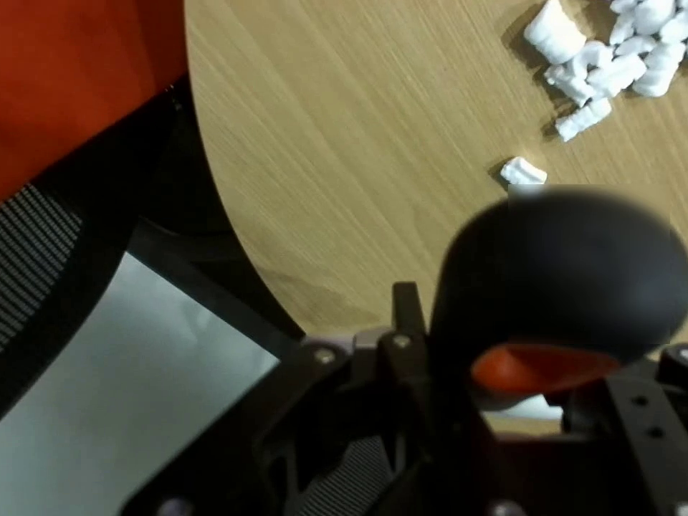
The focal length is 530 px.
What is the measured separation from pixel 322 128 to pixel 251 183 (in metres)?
0.073

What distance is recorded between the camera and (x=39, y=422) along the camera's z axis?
115.3 centimetres

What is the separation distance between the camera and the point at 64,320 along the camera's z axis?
0.467 meters

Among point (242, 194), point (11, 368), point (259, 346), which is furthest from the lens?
point (259, 346)

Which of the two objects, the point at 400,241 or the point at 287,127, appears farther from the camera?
the point at 400,241

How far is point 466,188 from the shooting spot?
0.368 m

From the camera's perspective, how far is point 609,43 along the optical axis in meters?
0.285

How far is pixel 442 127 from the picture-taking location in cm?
33.7

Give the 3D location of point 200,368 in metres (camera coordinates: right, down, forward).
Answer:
(-0.393, 0.304, 1.468)

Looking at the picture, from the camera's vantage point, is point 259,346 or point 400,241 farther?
point 259,346

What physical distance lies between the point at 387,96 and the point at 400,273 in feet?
0.520

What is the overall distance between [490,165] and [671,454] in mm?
293

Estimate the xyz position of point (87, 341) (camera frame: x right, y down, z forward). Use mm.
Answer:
(-603, 197, 1277)

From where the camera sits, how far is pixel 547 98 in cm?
31.4

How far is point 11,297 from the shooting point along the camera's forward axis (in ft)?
1.411

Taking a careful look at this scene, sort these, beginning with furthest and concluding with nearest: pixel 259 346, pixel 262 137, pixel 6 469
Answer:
pixel 259 346, pixel 6 469, pixel 262 137

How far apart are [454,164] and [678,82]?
0.138 m

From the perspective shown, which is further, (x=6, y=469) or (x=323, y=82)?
(x=6, y=469)

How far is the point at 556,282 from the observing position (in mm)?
82

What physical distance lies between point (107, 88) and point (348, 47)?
0.676ft

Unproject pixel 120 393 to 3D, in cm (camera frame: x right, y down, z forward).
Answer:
(-53.4, 32.4, 129.0)

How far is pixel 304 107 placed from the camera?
1.114 ft

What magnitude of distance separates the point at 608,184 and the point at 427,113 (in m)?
0.137
